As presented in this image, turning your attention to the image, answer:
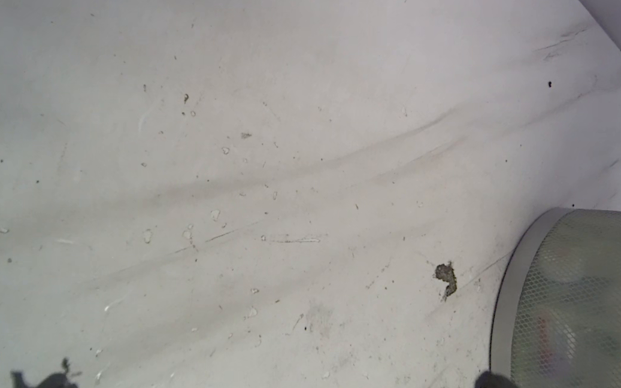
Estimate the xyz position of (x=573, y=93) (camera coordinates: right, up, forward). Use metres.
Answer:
(0.257, 0.094, 0.411)

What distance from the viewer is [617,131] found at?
0.483 m

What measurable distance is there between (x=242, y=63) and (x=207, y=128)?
0.036m

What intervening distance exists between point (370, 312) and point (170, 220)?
145mm

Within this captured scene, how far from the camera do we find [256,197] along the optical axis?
0.207 m

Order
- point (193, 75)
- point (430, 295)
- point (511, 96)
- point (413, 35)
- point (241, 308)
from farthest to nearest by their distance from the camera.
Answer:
point (511, 96)
point (430, 295)
point (413, 35)
point (241, 308)
point (193, 75)

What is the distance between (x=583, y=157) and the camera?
43.5 cm

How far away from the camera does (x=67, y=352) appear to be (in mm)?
163

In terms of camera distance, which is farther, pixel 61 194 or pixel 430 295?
pixel 430 295

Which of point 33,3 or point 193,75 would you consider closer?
point 33,3

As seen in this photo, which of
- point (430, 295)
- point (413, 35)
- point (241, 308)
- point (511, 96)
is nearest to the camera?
point (241, 308)

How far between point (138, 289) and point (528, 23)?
0.358m

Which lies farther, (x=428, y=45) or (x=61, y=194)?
(x=428, y=45)

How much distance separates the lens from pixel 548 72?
0.377 m

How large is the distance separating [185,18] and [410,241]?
194mm

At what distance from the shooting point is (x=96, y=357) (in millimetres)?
170

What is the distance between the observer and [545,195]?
0.393 meters

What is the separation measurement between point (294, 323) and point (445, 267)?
0.134 metres

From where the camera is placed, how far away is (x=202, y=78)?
183 millimetres

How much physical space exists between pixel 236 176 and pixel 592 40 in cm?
41.7

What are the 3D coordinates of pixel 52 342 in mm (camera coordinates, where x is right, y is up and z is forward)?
(-104, -56, 159)

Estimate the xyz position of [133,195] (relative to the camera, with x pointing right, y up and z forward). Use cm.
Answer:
(-7.7, 0.0, 17.1)

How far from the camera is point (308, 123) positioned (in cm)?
22.2
